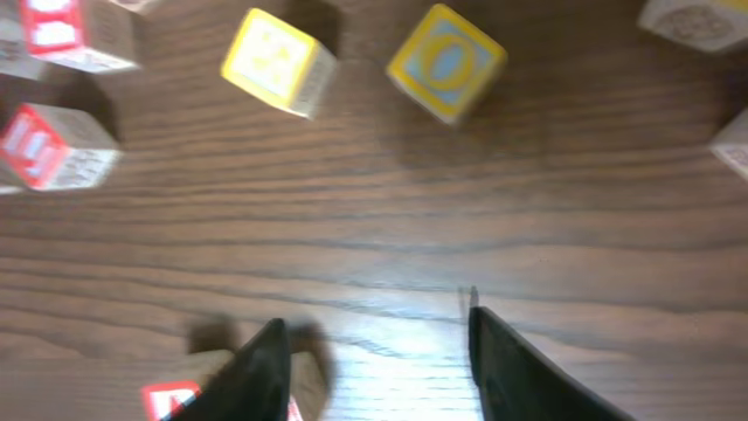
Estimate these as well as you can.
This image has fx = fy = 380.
Looking at the picture, what's the actual width of the block at pixel x=278, y=64, in millimeters? Roughly is fine. Number only. Answer: 41
Please tell me the depth of the block at pixel x=278, y=64 as seen from the camera. I need it in millimeters. Roughly is fine. Number only. Answer: 146
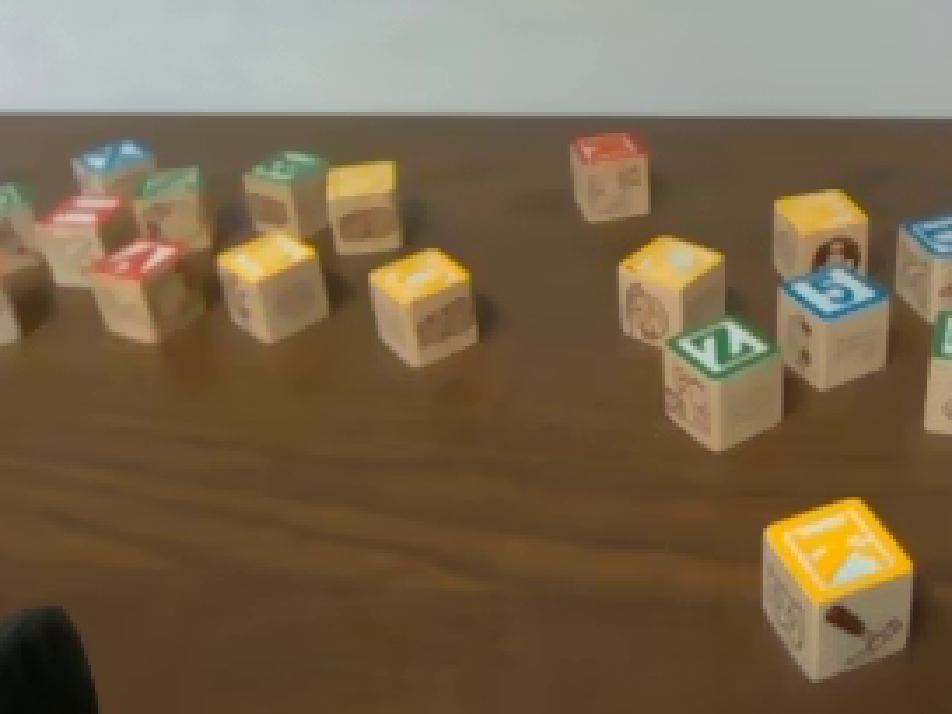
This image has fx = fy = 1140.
Looking at the picture, what's the actual width of the yellow block at pixel x=841, y=554, in millimeters? Roughly is fine. Number only. Answer: 29
Please tell me the depth of the yellow cube at pixel x=421, y=288 as seen from the camera. I need it in millimeters. Roughly is fine. Number only. Answer: 423
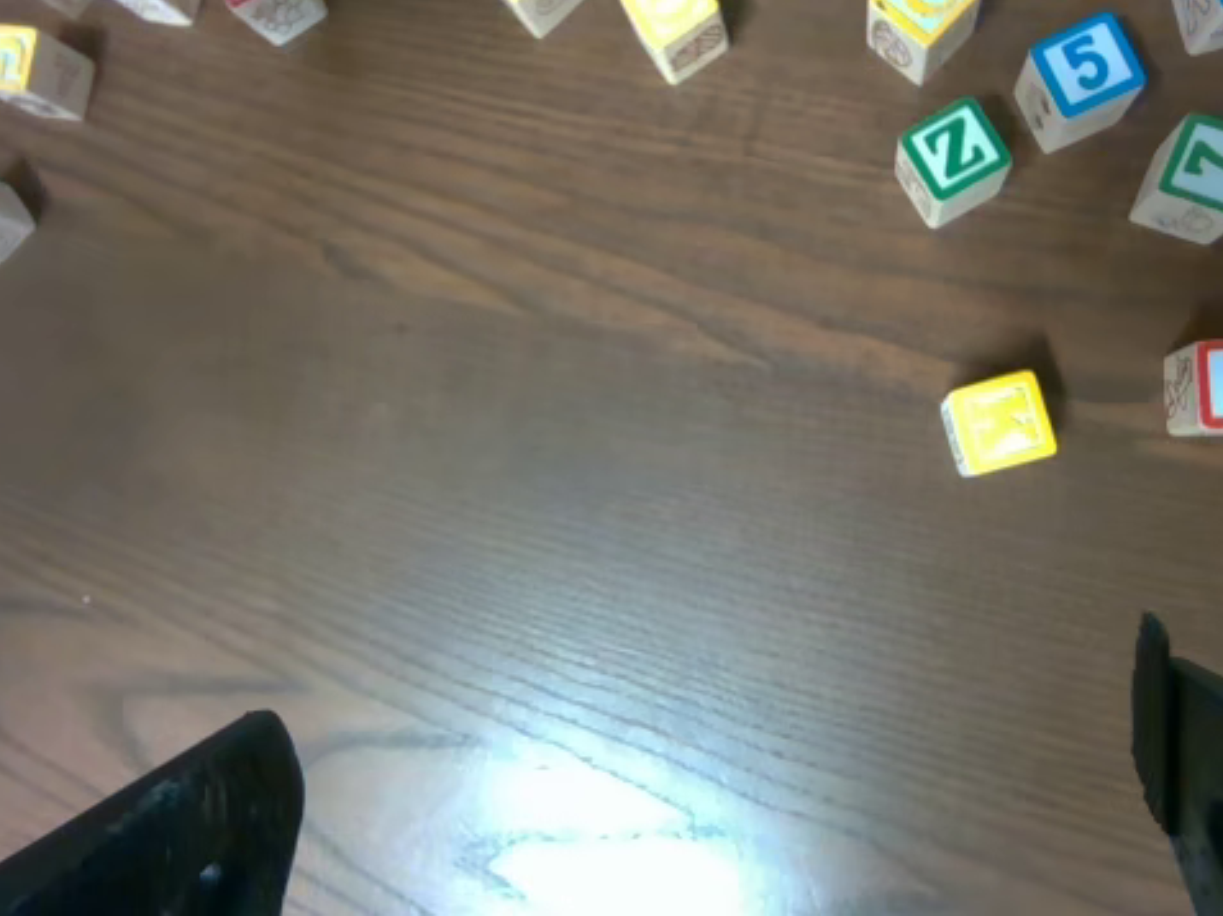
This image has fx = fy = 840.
Please tell me the depth of the blue-lettered block at pixel x=1083, y=80 as seen from the camera. I need it in millimeters. Roughly is fine. Number only. Answer: 287
